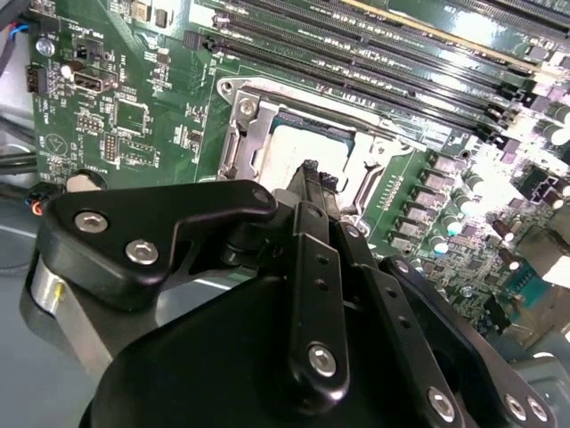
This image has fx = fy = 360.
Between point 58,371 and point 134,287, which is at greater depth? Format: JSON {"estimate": "point 58,371"}
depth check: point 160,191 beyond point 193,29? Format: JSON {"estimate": false}
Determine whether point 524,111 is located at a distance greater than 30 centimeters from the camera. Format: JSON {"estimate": false}
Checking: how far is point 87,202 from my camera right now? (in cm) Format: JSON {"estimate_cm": 7.6}
